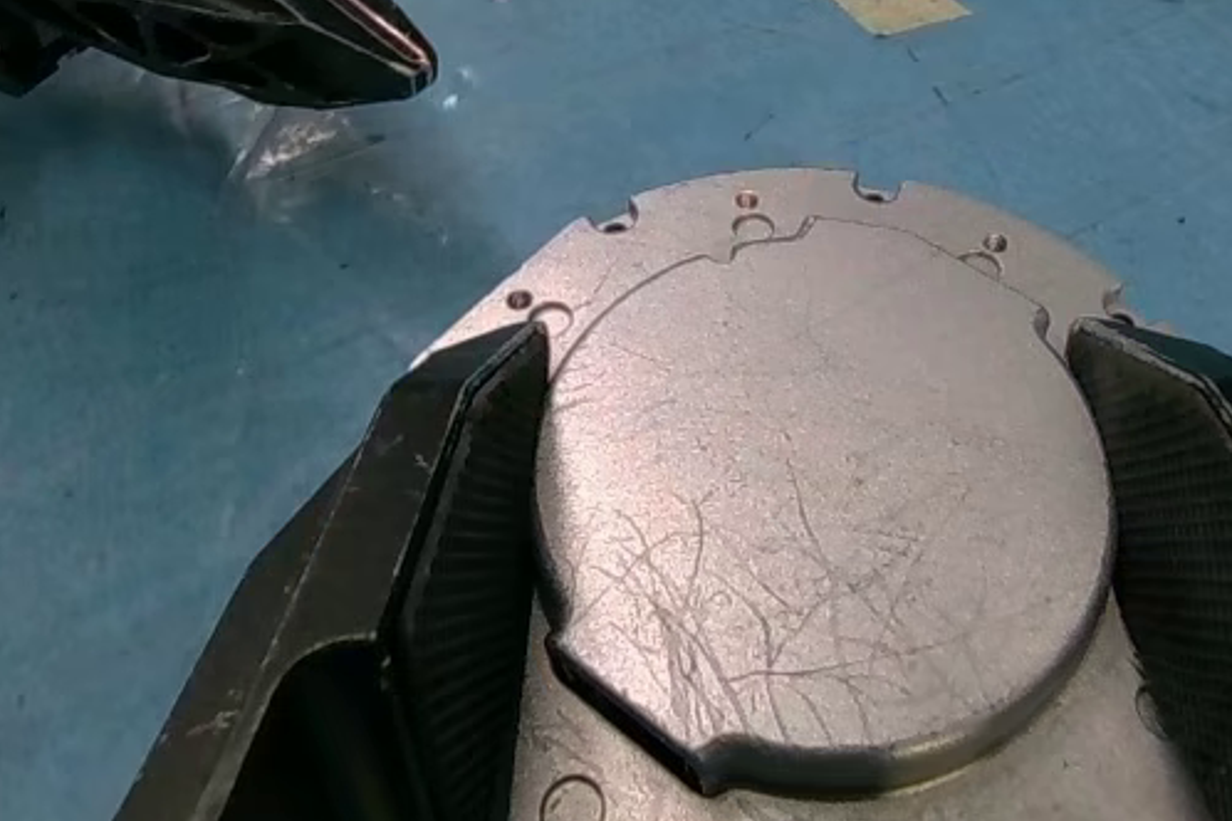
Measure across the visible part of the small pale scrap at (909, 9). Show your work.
Actual size ≈ 2.9 cm
Endpoints: (840, 5), (968, 14)
Size in pixels = √((968 − 840)² + (14 − 5)²) = 128 px
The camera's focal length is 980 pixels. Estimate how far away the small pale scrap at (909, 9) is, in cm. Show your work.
Depth = focal length × actual size / size in pixels = 980 × 2.9 / 128 = 22.2 cm
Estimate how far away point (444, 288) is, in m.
0.163
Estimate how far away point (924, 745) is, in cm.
7.3
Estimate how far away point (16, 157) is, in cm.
18.6
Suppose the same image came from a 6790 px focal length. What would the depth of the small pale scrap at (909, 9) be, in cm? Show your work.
Depth = focal length × actual size / size in pixels = 6790 × 2.9 / 128 = 153.8 cm
